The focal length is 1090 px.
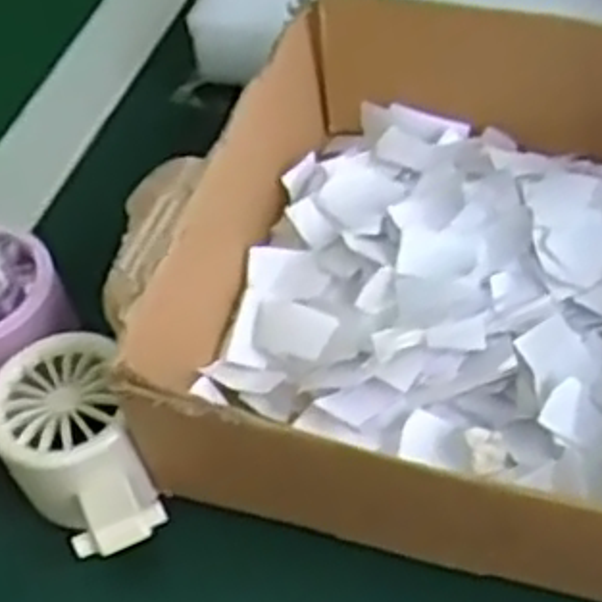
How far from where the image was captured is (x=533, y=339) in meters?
0.382

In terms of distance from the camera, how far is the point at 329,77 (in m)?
0.476

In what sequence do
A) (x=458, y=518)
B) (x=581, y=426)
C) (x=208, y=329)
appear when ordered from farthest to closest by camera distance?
(x=208, y=329) > (x=581, y=426) > (x=458, y=518)

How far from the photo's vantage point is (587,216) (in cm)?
40.0

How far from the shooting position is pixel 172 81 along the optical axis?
1.735ft

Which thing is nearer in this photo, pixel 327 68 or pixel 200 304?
pixel 200 304

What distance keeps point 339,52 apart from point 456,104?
0.054 m

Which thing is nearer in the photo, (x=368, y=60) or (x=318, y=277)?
(x=318, y=277)

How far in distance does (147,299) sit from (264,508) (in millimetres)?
84

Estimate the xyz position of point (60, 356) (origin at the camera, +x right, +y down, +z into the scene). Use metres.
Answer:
(-0.083, 0.020, 0.389)

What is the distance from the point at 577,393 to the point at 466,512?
3.06 inches

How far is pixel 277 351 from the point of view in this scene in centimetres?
41.1

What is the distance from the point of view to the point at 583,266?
39.5 centimetres

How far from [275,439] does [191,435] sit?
29 millimetres

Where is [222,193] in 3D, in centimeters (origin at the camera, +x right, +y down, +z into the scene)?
(-2.8, -3.9, 40.7)

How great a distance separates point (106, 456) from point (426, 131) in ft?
0.638

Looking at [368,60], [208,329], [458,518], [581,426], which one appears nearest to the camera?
[458,518]

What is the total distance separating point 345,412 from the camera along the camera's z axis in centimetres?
38.2

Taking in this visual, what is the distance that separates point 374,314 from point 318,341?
23 mm

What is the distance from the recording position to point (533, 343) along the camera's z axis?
0.382m

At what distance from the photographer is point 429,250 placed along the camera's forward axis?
407 millimetres

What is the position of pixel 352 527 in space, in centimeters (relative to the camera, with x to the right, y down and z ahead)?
(1.8, 7.7, 36.7)

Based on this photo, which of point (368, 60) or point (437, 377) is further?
point (368, 60)
